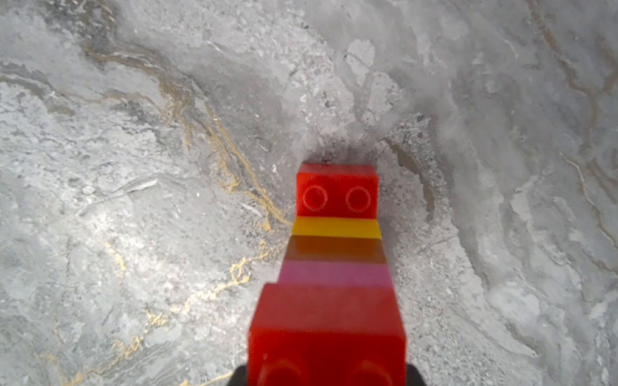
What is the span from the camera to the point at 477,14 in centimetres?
15.6

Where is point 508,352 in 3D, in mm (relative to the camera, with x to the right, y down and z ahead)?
(93, 68, 191)

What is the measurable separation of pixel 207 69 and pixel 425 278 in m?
0.126

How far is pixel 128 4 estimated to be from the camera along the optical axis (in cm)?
16.2

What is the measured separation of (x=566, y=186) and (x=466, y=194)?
1.71 inches

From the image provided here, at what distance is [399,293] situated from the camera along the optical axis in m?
0.186

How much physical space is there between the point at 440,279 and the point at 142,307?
13.5 centimetres

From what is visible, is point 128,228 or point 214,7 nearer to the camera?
point 214,7

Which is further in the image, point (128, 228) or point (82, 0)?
point (128, 228)

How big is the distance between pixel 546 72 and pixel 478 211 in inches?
2.40

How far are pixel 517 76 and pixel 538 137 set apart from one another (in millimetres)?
26

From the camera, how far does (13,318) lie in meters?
0.199

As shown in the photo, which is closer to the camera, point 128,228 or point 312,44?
point 312,44

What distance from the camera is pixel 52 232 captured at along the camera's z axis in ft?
0.615

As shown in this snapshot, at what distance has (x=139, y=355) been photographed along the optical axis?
20.1cm

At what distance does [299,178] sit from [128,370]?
12.6 cm

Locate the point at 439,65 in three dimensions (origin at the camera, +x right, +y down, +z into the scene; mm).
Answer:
(54, -49, 161)

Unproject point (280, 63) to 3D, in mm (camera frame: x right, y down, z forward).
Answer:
(-11, -50, 164)

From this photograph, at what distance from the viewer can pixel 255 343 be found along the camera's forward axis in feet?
0.280

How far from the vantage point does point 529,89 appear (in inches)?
6.37

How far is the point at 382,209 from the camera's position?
0.177 m
